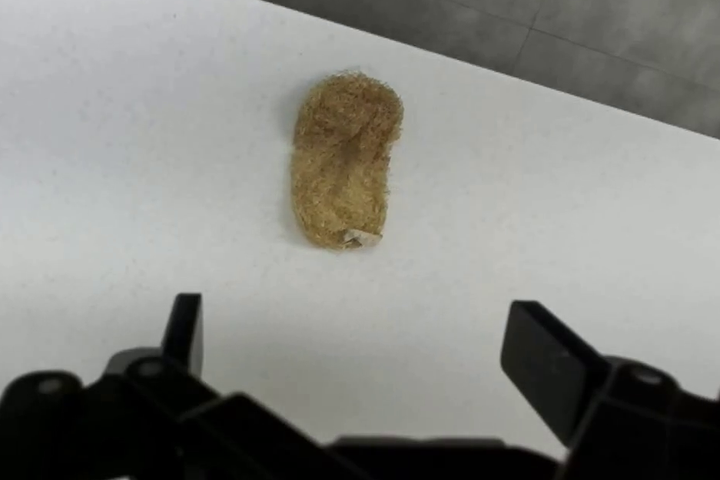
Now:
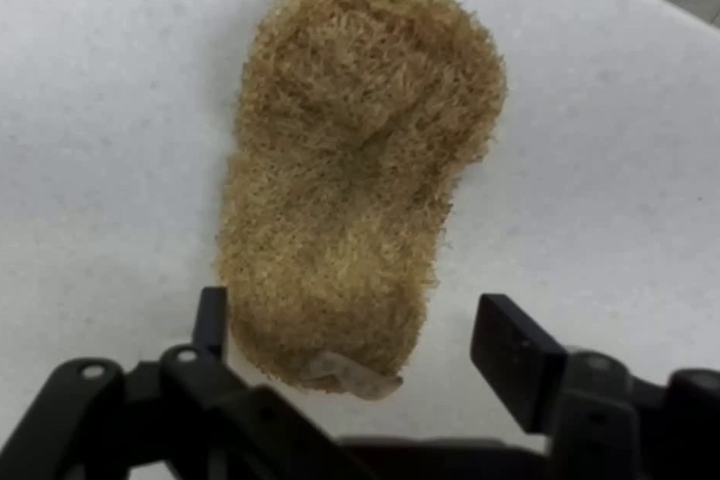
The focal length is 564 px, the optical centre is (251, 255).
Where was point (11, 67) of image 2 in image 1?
[192, 132]
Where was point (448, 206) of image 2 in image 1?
[389, 158]
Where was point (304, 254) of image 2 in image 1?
[332, 190]
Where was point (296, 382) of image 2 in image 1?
[339, 245]
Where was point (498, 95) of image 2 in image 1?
[401, 112]
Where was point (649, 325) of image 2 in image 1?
[484, 193]
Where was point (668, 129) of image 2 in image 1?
[473, 110]
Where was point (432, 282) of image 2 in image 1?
[387, 192]
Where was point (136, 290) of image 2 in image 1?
[255, 222]
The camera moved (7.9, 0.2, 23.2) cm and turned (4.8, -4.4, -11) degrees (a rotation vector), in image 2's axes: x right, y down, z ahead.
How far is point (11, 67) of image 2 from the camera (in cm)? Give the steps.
In image 1: (192, 132)
Lens distortion: small
Without the rotation = (192, 132) rotated by (-4.8, 4.4, 11) degrees = (255, 176)
Parallax in x = 255 − 11 = 244 px
Pixels from centre = 255 − 251 = 4 px
Depth = (focal length × move right − pixels from centre × move ahead) ÷ parallax = (564 × 7.9 − 4 × 23.2) ÷ 244 = (4455.6 − 92.8) ÷ 244 = 4362.8 ÷ 244 = 17.9 cm
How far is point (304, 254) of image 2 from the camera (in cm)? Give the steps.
In image 1: (332, 190)
Lens distortion: small
Without the rotation = (332, 190) rotated by (-4.8, 4.4, 11) degrees = (383, 258)
Parallax in x = 383 − 304 = 79 px
Pixels from centre = 383 − 251 = 132 px
Depth = (focal length × move right − pixels from centre × move ahead) ÷ parallax = (564 × 7.9 − 132 × 23.2) ÷ 79 = (4455.6 − 3062.4) ÷ 79 = 1393.2 ÷ 79 = 17.6 cm
